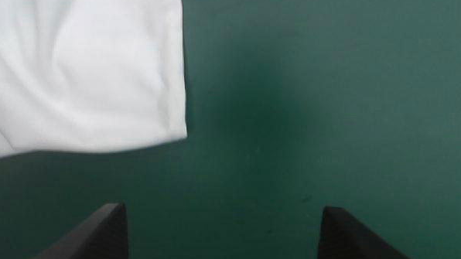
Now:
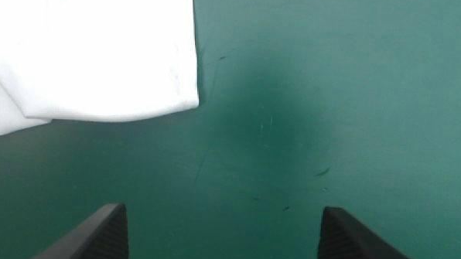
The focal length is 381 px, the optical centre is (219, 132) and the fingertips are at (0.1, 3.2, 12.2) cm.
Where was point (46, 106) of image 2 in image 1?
[33, 137]
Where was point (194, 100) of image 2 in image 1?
[182, 131]
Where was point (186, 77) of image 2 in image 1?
[175, 109]
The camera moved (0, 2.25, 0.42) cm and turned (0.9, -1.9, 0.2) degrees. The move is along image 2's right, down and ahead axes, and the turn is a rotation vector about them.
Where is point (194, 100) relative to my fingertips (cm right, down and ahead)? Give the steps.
Same point in image 1: (182, 131)
Lens distortion: small
Without the rotation = (182, 131) rotated by (-0.9, 1.9, -0.2) degrees = (195, 137)
Shift in y = 137 − 100 = 37 px
Pixels from centre = 137 − 132 = 5 px
Depth = (focal length × move down − pixels from centre × move ahead) / shift = (381 × 2.25 − 5 × 0.42) / 37 = (857.25 − 2.1) / 37 = 855.15 / 37 = 23.1 cm
Right of the camera = (x − centre x) × depth / focal length = (194 − 219) × 23.1 / 381 = -1.5 cm
Down from the camera = (y − centre y) × depth / focal length = (100 − 132) × 23.1 / 381 = -1.9 cm
From the fingertips = (right, down, depth) − fingertips = (-1.5, -1.9, 23.1) − (0.1, 3.2, 12.2) = (-1.6, -5.1, 10.9) cm
If I closed now, would that point be between the fingertips? no
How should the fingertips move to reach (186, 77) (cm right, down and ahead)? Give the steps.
Same point in image 1: (175, 109)
Lens distortion: small
Without the rotation = (175, 109) rotated by (-0.9, 1.9, -0.2) degrees = (188, 115)
Shift in y = 115 − 77 = 38 px
Pixels from centre = 115 − 132 = -17 px
Depth = (focal length × move down − pixels from centre × move ahead) / shift = (381 × 2.25 − (-17) × 0.42) / 38 = (857.25 − (-7.14)) / 38 = 864.39 / 38 = 22.7 cm
Right of the camera = (x − centre x) × depth / focal length = (186 − 219) × 22.7 / 381 = -2.0 cm
Down from the camera = (y − centre y) × depth / focal length = (77 − 132) × 22.7 / 381 = -3.3 cm
From the fingertips = (right, down, depth) − fingertips = (-2.0, -3.3, 22.7) − (0.1, 3.2, 12.2) = (-2.1, -6.5, 10.5) cm
If I closed now, would that point be between the fingertips? no
